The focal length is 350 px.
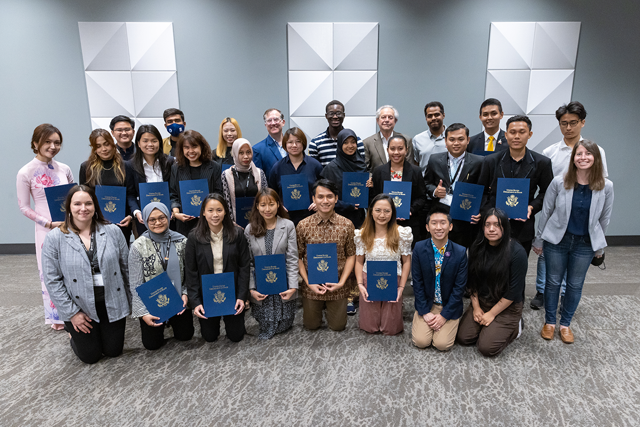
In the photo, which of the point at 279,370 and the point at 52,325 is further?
the point at 52,325

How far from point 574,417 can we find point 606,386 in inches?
18.7

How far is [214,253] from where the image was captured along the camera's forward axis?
109 inches

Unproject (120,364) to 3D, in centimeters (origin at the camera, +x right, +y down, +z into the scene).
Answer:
(-150, 113, 262)

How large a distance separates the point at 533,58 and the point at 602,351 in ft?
12.8

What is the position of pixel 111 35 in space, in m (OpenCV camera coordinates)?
(-2.75, -2.35, 4.63)

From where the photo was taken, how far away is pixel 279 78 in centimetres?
481

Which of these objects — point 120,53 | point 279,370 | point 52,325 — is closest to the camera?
point 279,370

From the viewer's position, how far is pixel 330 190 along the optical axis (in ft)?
9.39

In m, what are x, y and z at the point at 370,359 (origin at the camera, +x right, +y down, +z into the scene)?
(0.38, 1.10, 2.64)

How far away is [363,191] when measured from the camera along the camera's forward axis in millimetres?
3252

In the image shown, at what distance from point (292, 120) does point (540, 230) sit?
335cm

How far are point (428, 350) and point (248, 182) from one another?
2.08m

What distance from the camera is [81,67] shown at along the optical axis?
4.75m

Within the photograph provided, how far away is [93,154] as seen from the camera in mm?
3071

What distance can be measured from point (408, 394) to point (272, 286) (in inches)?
49.7

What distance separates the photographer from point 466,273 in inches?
107

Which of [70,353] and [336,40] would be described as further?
[336,40]

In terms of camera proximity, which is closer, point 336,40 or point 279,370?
point 279,370

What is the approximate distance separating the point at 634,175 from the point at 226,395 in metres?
6.26

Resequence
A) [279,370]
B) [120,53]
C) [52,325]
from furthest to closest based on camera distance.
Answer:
[120,53], [52,325], [279,370]

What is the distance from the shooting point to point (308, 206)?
10.8 ft

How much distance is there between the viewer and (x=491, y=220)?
2583 mm
